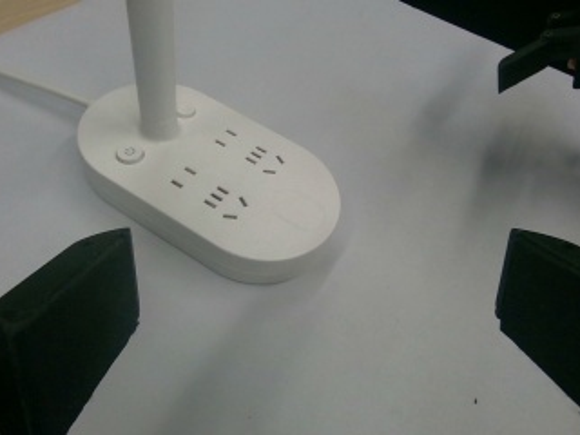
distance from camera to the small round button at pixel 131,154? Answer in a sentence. In camera coordinates, the small round button at pixel 131,154 has a depth of 9.2 in.
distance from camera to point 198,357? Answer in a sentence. In camera coordinates, point 198,357 has a depth of 8.2 in.
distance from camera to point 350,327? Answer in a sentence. In camera coordinates, point 350,327 has a depth of 9.3 in.
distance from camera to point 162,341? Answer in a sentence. In camera coordinates, point 162,341 has a depth of 8.3 in.
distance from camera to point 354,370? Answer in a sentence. In camera coordinates, point 354,370 has a depth of 8.7 in.
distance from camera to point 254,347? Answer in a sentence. In camera coordinates, point 254,347 has a depth of 8.6 in.
